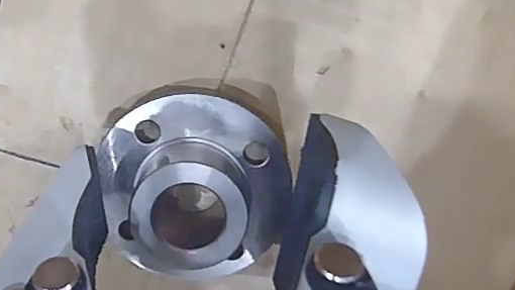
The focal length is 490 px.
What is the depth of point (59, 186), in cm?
10.9
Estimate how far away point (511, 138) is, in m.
0.14
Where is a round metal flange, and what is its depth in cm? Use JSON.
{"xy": [193, 171], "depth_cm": 11.8}
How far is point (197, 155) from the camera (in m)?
0.12
